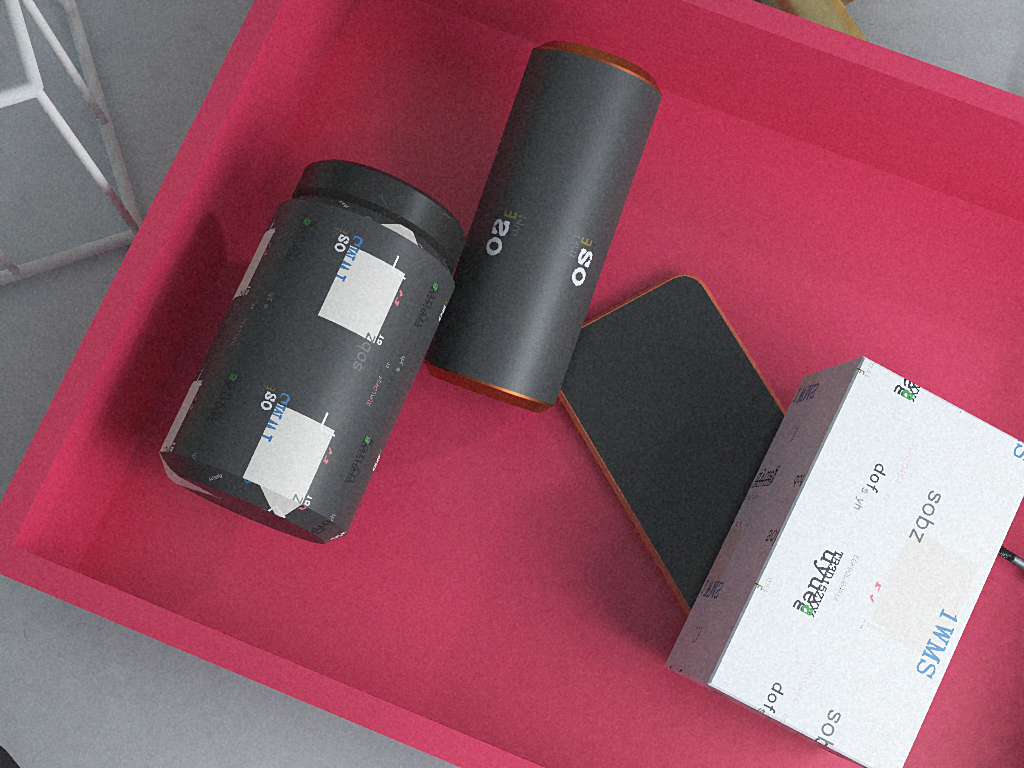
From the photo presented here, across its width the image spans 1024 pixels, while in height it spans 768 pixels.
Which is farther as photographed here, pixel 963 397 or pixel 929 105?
pixel 963 397

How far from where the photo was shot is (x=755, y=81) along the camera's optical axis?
1.796ft

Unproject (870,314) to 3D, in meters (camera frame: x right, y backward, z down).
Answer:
(0.148, -0.558, -0.029)

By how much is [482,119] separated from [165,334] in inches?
6.41

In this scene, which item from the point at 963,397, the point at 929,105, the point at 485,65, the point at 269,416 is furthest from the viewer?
the point at 485,65

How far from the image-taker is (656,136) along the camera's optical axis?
22.74 inches

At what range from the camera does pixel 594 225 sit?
0.502m

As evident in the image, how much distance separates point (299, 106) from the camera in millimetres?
577

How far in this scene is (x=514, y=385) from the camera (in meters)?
0.498

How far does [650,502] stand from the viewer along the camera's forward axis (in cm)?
52.9

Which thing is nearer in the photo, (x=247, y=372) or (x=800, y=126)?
(x=247, y=372)

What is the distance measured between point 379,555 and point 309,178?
0.149 metres

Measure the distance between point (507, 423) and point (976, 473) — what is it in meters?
0.181

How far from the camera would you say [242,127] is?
1.709ft

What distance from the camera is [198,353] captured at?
0.551 meters

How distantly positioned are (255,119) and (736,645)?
0.890 ft

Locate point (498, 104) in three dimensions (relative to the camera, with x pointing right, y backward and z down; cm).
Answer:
(-0.6, -58.1, -12.0)
